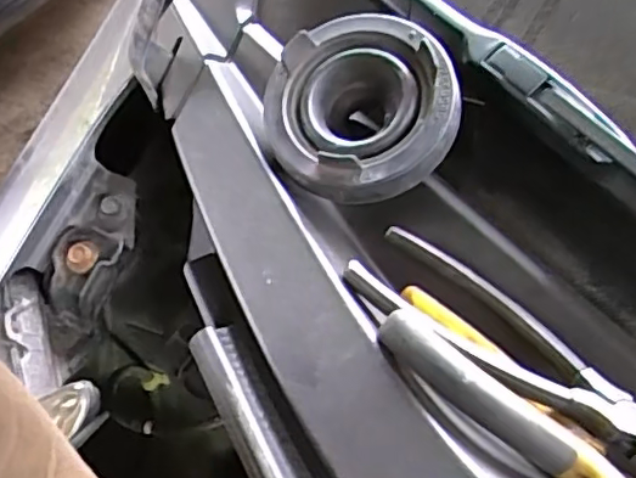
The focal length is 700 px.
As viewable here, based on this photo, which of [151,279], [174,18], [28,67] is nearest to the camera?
[174,18]

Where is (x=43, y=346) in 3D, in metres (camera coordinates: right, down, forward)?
(-0.138, 0.054, 0.351)

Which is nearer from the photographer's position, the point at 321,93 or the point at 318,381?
the point at 318,381

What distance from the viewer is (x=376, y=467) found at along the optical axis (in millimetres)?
250

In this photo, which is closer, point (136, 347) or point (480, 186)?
point (480, 186)

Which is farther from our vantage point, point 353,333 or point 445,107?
point 445,107

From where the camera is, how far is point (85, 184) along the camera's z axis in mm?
373

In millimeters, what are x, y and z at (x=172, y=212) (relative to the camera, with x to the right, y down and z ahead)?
(-100, -18, 481)

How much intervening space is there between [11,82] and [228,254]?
1.91 m

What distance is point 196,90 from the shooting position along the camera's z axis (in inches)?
13.88

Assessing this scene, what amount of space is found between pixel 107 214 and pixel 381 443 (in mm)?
200

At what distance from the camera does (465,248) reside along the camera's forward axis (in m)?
0.31

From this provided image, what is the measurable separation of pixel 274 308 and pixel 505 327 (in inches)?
3.77

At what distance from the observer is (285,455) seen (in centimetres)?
26.9

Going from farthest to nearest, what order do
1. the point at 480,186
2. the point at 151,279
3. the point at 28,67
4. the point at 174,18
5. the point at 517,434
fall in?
the point at 28,67 > the point at 151,279 > the point at 174,18 > the point at 480,186 > the point at 517,434

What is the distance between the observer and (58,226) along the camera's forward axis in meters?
0.37

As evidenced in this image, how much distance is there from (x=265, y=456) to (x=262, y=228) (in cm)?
9.5

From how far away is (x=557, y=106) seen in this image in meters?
0.29

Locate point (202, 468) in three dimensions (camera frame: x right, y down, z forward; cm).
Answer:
(-8.7, 17.3, 52.5)

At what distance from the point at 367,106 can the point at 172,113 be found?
100 mm

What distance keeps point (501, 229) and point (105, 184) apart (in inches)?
8.23

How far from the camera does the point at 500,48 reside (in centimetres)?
30.7

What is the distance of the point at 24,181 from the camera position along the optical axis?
0.38m
